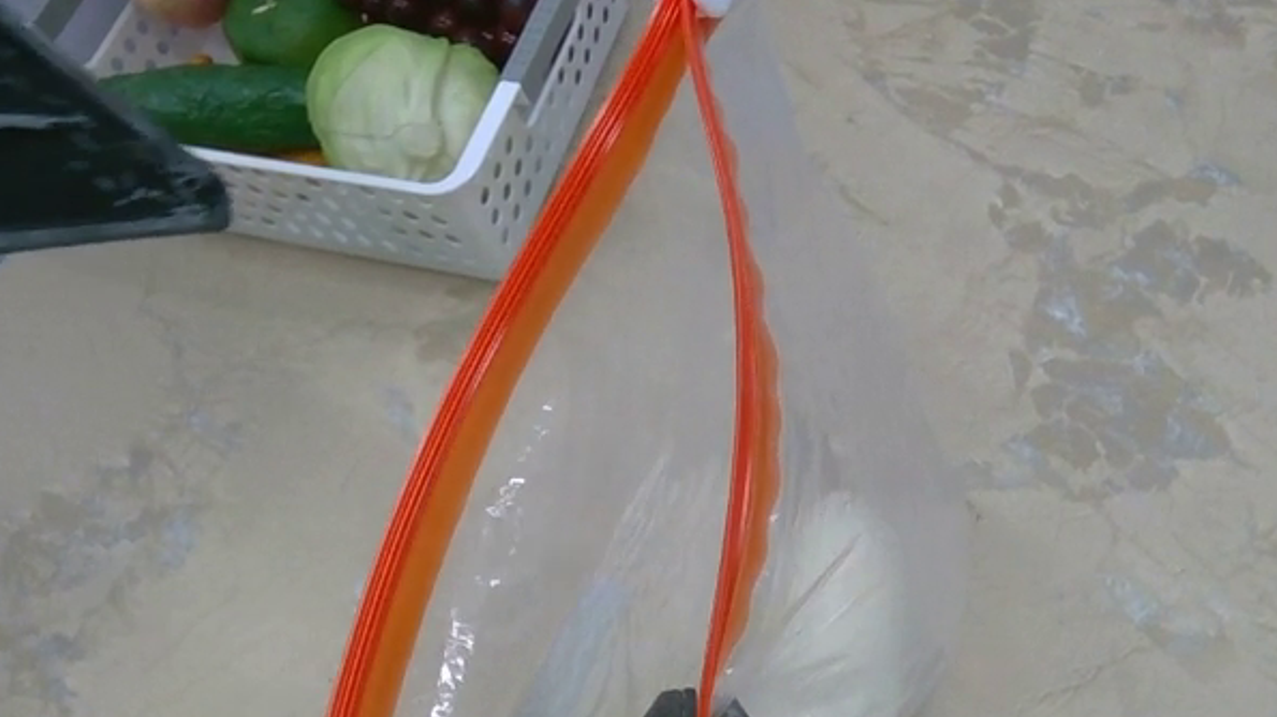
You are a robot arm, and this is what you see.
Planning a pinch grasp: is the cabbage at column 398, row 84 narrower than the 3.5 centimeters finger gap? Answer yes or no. no
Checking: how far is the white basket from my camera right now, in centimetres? approx. 42.2 centimeters
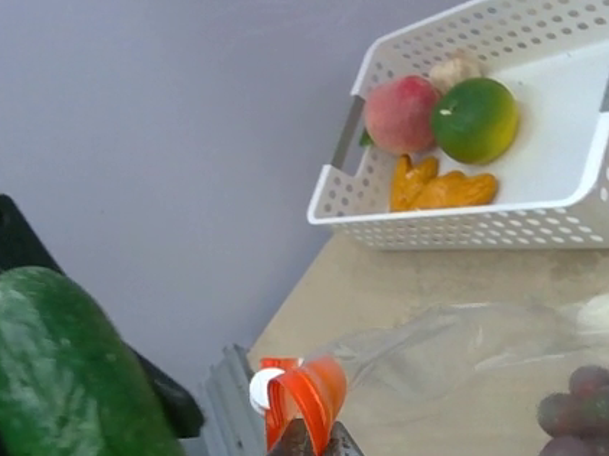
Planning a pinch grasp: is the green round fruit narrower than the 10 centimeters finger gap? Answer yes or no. yes
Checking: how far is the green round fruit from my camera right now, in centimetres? approx. 52.7 centimeters
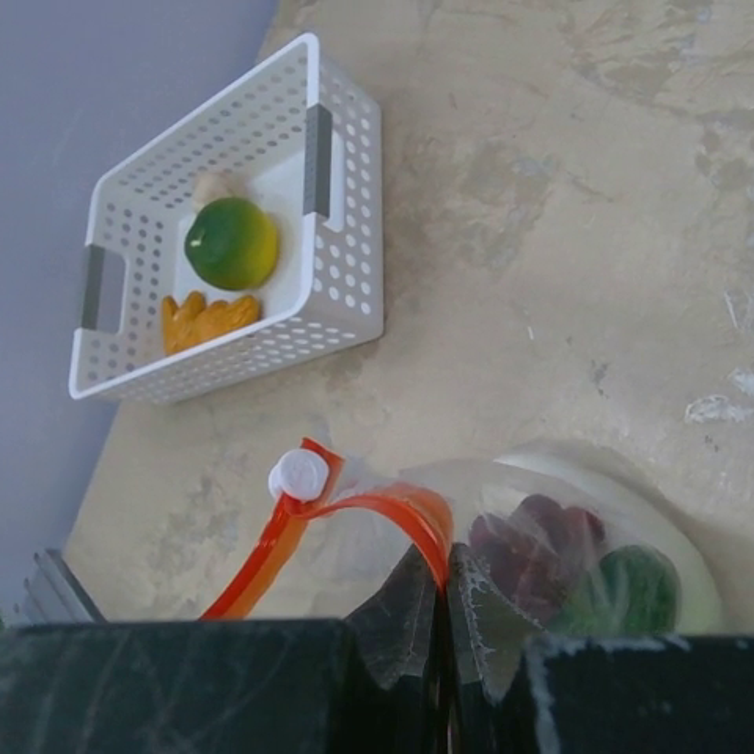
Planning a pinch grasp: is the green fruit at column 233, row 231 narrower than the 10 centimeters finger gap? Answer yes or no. yes
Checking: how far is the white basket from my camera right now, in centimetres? approx. 55.4 centimeters
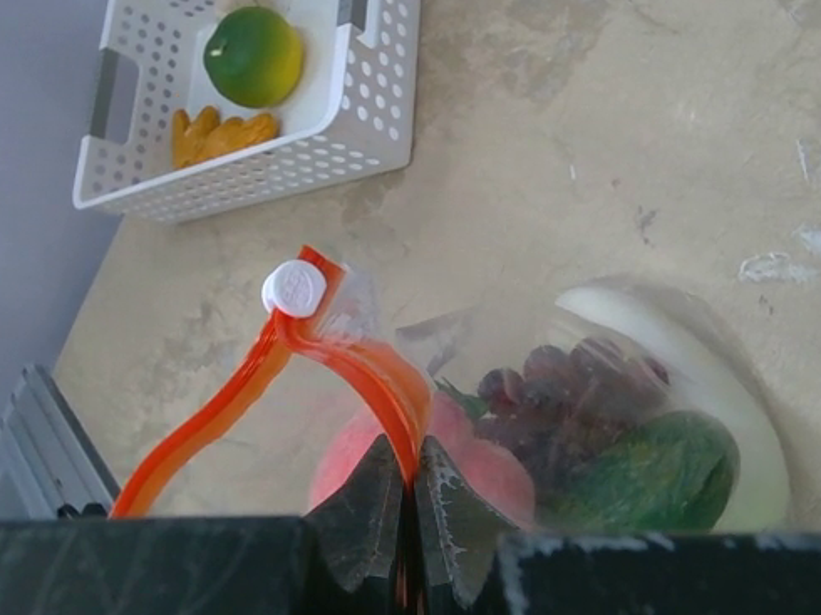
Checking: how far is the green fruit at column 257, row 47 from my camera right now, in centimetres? approx. 53.4 centimeters
